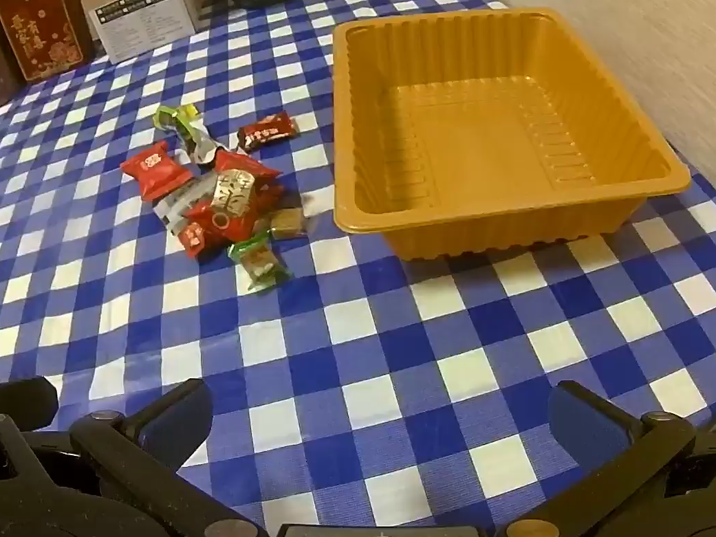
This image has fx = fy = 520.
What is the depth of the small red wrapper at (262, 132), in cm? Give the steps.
True size ≈ 5.2 cm
Opposite edges: (239, 142), (293, 121)
Size in the image = √((293 - 239)² + (142 - 121)²) = 58 px
Distance from the camera = focal length × true size / size in the image = 520 × 5.2 / 58 = 46.6 cm
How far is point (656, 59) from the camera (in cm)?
37.4
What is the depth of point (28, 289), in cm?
36.1
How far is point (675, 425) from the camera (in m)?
0.076
